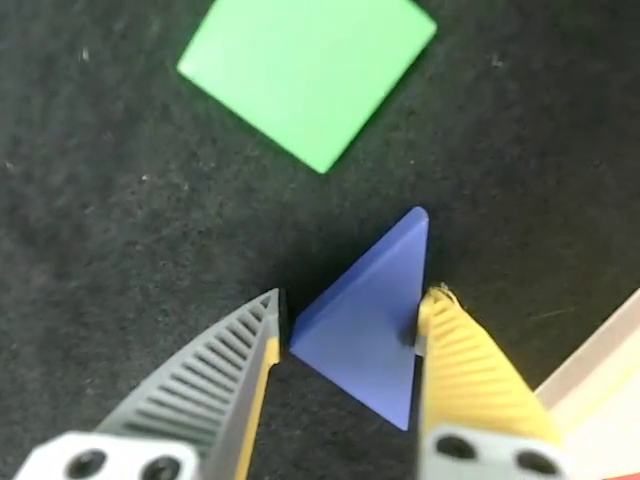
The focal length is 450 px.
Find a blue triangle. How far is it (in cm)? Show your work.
Location: (365, 331)
Edge pixels: (301, 312), (415, 318)
Apparent span = sqrt((415 - 301)**2 + (318 - 312)**2) = 114 px
Real span ~ 2.8 cm
Depth = focal length * real span / apparent span = 450 * 2.8 / 114 = 11.1 cm
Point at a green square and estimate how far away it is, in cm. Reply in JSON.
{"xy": [305, 70], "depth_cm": 8.3}
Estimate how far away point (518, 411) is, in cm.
8.3
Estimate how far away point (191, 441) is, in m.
0.076
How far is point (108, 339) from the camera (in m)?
0.117
